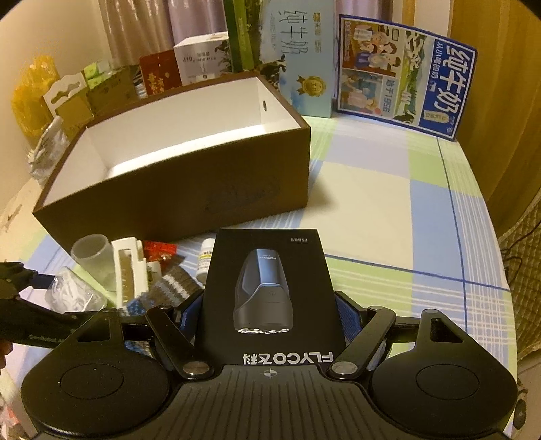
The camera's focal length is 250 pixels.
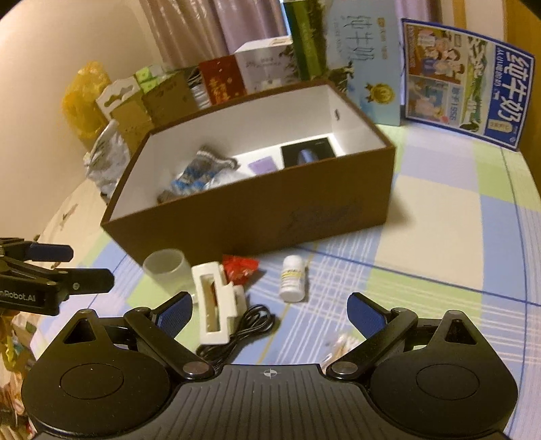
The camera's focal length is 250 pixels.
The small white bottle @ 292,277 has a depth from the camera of 10.5 inches.
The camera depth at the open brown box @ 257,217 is 10.7 inches.
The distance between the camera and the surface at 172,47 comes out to 54.7 inches.
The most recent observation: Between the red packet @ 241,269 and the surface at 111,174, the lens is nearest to the red packet @ 241,269.
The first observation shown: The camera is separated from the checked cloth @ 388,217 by 12.3 inches.
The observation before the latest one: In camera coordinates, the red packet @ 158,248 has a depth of 10.9 inches.
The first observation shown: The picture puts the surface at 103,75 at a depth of 37.6 inches.
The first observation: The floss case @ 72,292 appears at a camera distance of 8.6 inches.
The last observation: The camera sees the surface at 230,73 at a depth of 19.7 inches.
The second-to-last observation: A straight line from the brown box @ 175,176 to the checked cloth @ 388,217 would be 10.5 inches long.
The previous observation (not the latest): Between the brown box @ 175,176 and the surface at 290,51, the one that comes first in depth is the brown box @ 175,176.
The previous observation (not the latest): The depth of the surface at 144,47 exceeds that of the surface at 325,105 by 30.4 inches.
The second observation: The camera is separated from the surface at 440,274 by 9.6 inches.
